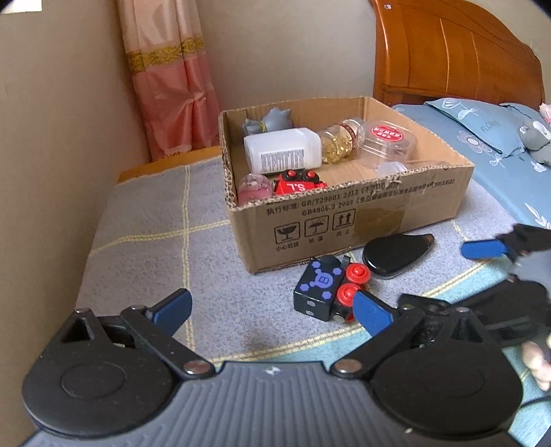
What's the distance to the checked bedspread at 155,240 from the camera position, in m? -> Close to 0.26 m.
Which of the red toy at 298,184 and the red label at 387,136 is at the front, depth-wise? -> Closer: the red toy
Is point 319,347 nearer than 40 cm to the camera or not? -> Yes.
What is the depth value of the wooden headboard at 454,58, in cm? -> About 75 cm from the camera.
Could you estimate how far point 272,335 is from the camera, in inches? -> About 7 in.
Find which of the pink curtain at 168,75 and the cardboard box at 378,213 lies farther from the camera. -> the pink curtain
